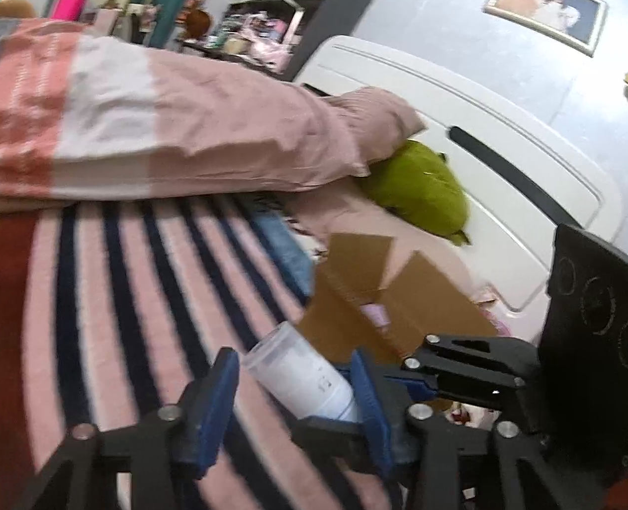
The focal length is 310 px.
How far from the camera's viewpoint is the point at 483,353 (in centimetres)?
14.1

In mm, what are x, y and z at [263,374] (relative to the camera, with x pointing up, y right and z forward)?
(-43, -18, 103)

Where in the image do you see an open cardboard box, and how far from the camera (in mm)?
[346,297], 223 mm

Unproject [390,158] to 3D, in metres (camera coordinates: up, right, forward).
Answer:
(0.258, 0.205, 0.767)

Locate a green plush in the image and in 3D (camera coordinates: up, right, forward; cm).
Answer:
(420, 187), at (17.4, 27.3, 73.4)

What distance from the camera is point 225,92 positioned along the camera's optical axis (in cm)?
50.6

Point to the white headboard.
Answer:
(520, 177)

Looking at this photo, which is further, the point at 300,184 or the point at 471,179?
the point at 471,179

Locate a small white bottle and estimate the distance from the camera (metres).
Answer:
(296,376), 0.103 metres

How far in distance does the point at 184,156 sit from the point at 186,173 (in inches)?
1.16

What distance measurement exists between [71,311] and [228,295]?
0.674 ft

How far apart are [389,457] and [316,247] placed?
1.839ft

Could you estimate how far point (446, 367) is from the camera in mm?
129

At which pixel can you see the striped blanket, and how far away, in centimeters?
(47, 336), 20.0 centimeters

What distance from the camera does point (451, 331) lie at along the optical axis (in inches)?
13.03

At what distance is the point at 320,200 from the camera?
680 millimetres

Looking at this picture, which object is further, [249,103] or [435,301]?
[249,103]

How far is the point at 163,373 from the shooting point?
0.253m

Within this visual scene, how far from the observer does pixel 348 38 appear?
119.3cm

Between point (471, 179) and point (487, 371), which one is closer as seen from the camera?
point (487, 371)

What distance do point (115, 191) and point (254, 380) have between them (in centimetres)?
33.9

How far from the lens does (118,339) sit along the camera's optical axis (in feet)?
0.822
